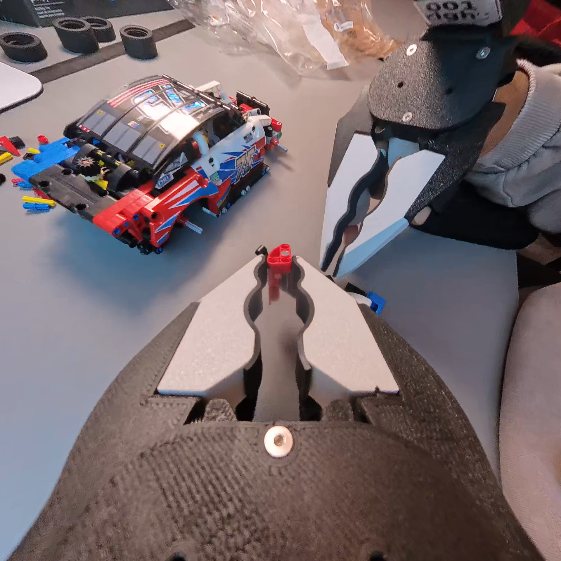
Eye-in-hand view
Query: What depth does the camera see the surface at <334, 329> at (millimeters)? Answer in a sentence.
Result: The estimated depth of the surface at <334, 329> from the camera is 83 mm.
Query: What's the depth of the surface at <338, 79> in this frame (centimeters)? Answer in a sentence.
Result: From where the picture was taken, the surface at <338, 79> is about 41.4 cm away.
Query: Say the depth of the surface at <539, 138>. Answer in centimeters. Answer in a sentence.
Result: The distance from the camera to the surface at <539, 138> is 19.6 cm.
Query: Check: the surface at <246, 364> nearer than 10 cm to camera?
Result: yes
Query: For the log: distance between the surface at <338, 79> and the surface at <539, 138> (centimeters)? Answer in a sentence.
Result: The distance from the surface at <338, 79> to the surface at <539, 138> is 34.1 cm.
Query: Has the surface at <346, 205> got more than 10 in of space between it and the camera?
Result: no
